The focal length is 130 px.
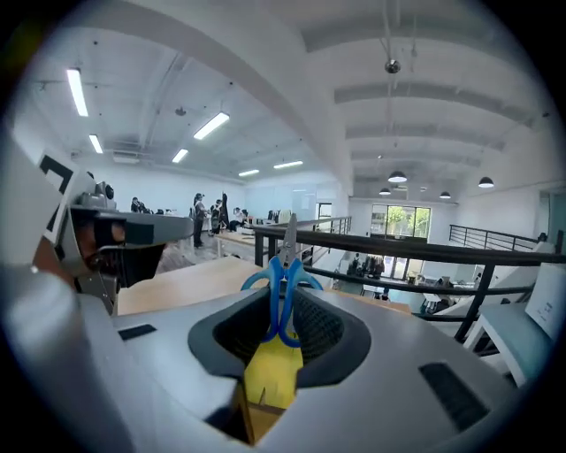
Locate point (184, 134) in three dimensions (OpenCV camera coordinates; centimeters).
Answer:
(-342.3, -311.0, 352.9)

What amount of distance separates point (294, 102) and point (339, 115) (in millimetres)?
2720

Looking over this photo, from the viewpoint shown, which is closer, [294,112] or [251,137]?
[294,112]

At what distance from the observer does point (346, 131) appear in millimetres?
3581

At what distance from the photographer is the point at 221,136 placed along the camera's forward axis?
4.090m

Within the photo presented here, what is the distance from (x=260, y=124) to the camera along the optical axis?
353.1cm

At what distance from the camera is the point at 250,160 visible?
242.24 inches

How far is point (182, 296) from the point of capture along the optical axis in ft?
1.442

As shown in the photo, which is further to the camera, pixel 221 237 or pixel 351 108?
pixel 351 108

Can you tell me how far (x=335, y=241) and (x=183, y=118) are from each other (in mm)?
4869

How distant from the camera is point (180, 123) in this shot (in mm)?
2897

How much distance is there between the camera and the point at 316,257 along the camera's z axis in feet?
7.804

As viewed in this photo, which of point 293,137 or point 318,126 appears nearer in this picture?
point 318,126

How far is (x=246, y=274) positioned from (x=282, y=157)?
583.9 centimetres

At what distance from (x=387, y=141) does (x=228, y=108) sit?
194.81 inches

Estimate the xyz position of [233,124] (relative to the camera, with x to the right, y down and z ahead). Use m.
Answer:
(-1.535, -3.093, 3.448)

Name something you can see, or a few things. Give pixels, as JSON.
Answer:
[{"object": "handles", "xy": [281, 286]}]

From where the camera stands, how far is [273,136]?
4.269 meters
